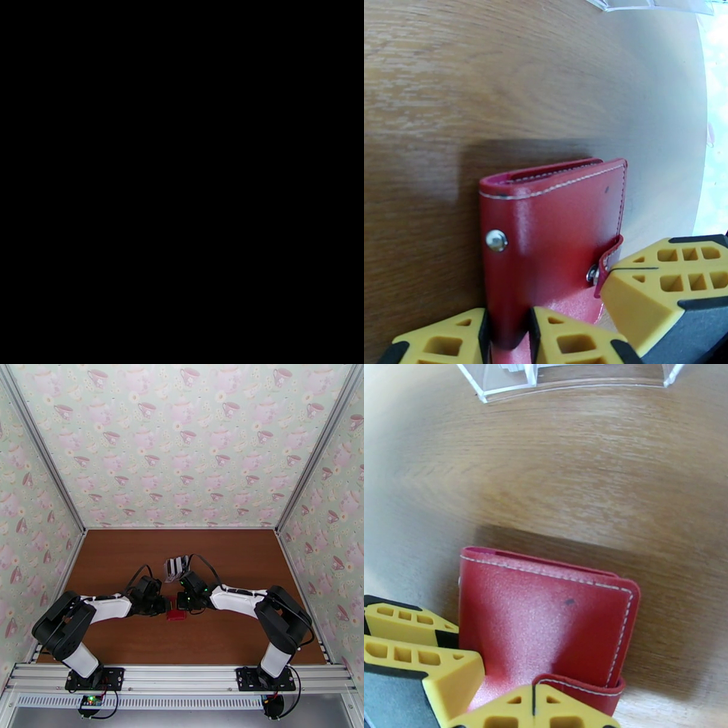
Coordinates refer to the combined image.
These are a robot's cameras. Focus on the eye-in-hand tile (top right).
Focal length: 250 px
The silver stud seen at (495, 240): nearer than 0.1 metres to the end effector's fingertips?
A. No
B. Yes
B. Yes
